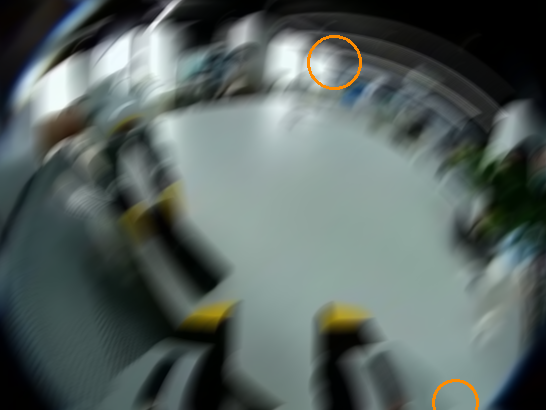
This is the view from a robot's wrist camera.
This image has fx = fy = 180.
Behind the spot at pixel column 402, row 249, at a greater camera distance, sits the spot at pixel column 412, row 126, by 188.0 centimeters.
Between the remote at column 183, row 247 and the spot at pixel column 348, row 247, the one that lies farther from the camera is the spot at pixel column 348, row 247.
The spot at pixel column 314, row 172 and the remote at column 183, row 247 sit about 27.7 centimeters from each other.
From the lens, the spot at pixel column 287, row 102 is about 91.4 centimeters away.
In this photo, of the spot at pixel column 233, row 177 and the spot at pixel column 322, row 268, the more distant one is the spot at pixel column 233, row 177.
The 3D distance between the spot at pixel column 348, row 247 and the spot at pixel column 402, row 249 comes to 10.5 centimeters.
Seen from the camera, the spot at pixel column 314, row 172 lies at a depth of 34.9 centimeters.
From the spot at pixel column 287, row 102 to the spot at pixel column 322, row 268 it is 103.7 centimeters.
